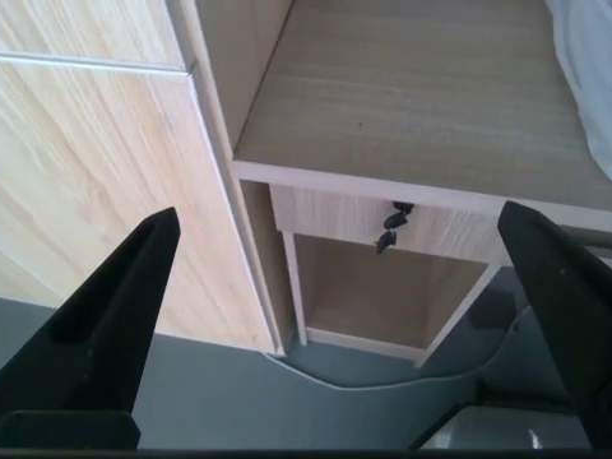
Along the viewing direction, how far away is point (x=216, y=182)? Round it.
Roughly 42 centimeters
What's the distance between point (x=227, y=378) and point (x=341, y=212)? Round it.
Roughly 66 centimeters
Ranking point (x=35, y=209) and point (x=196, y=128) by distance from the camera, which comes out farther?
Point (x=35, y=209)
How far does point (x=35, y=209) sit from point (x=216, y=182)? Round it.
Roughly 29 centimeters
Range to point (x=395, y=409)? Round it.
Roughly 93 centimeters
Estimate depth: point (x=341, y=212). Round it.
Roughly 47 centimeters
